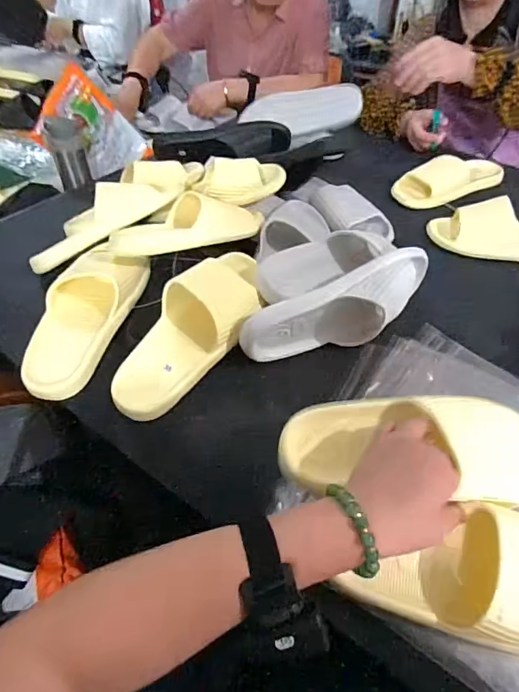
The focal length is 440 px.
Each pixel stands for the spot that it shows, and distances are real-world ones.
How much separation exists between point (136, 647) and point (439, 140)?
0.98 meters

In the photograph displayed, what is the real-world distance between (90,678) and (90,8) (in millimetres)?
1996

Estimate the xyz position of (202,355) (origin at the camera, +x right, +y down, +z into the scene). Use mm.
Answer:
(-67, 12, 534)

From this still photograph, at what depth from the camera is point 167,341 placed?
54.3 cm

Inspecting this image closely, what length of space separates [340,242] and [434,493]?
0.44m

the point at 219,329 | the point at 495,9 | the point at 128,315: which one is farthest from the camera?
the point at 495,9

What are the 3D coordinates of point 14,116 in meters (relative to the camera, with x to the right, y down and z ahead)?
(-0.692, -0.650, 1.293)

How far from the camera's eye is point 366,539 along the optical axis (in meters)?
0.30

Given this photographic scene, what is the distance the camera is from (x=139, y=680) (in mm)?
275

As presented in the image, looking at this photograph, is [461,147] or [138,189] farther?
[461,147]

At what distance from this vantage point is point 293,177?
844 millimetres

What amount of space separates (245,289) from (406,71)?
58.3cm

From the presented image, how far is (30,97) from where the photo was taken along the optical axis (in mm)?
1301

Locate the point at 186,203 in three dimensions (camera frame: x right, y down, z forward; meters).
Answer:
(-0.106, -0.208, 0.657)

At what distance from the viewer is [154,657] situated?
0.28m

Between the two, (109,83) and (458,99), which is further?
(109,83)

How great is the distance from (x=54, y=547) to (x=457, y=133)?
4.087 feet

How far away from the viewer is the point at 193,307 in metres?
0.53

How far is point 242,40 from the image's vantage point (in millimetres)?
1314

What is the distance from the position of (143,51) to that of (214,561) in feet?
4.58

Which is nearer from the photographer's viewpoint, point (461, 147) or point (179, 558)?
point (179, 558)

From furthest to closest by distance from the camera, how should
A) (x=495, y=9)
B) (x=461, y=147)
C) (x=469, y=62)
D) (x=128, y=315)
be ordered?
1. (x=461, y=147)
2. (x=495, y=9)
3. (x=469, y=62)
4. (x=128, y=315)

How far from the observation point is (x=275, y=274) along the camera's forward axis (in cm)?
58.0
